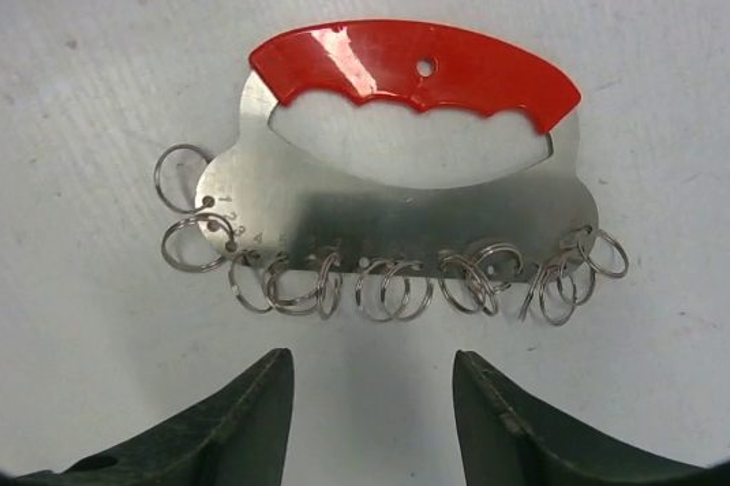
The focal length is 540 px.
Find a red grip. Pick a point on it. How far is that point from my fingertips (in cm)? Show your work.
Where the fingertips would meet: pixel (371, 360), depth ≈ 14.9 cm
Red grip: pixel (362, 59), depth ≈ 18.2 cm
Ahead = object depth − fingertip depth = 18.2 − 14.9 = 3.3 cm
Right of the fingertips ≈ -0.4 cm
Down from the fingertips ≈ -9.8 cm
Total distance = √(ahead² + right² + down²) = √(3.3² + (-0.4)² + (-9.8)²) = 10.3 cm
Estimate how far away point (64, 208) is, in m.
0.184
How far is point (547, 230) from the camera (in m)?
0.210
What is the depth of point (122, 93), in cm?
17.7
